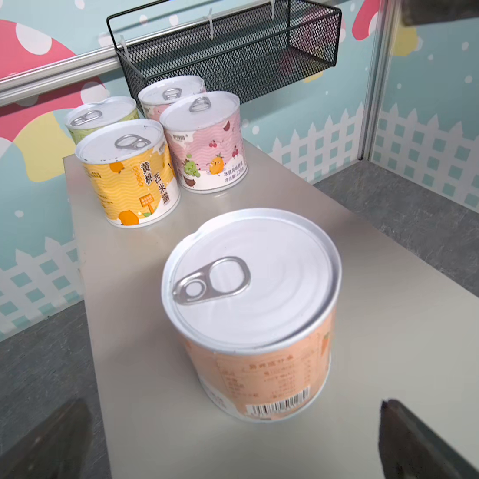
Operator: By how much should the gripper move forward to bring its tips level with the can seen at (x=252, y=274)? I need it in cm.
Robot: approximately 5 cm
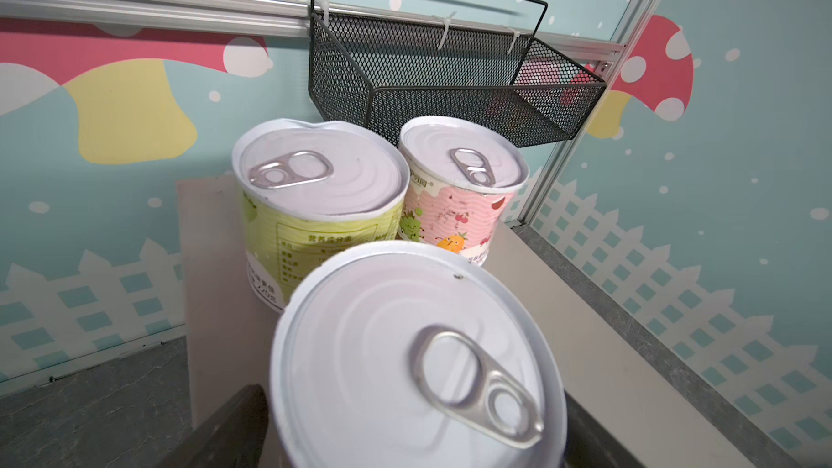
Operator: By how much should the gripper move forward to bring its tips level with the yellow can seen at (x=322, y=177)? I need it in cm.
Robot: approximately 6 cm
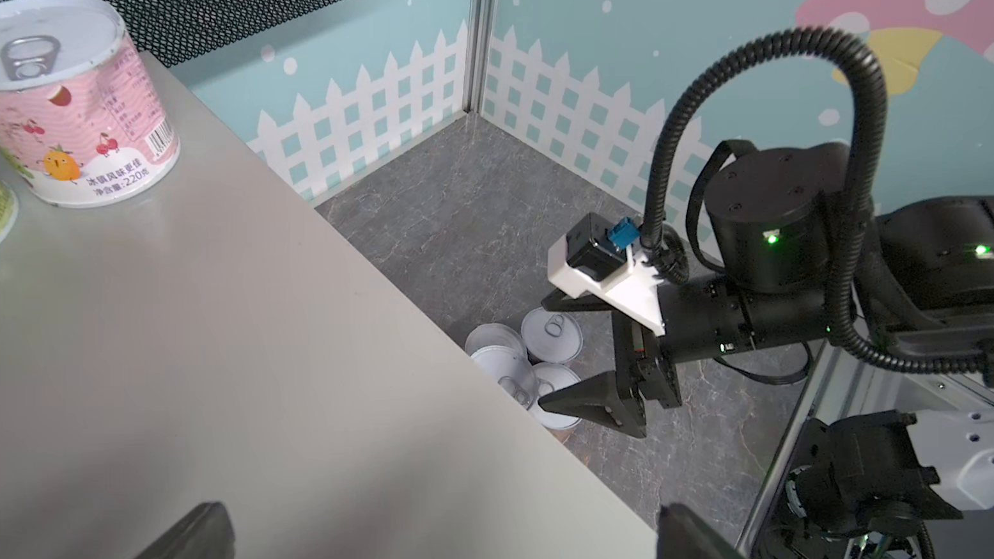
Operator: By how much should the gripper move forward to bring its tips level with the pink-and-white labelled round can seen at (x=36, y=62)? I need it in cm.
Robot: approximately 14 cm
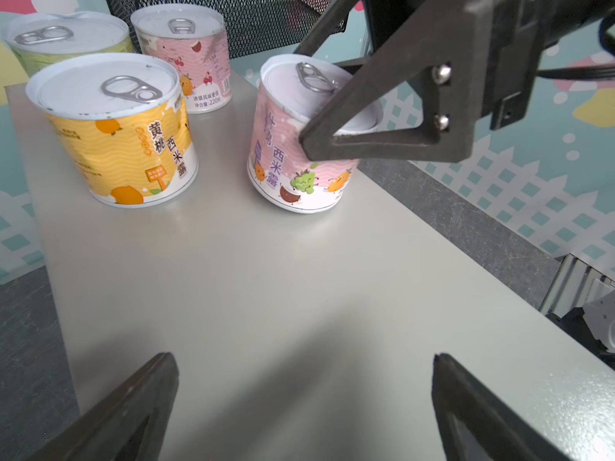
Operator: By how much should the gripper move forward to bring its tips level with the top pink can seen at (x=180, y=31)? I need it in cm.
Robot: approximately 19 cm
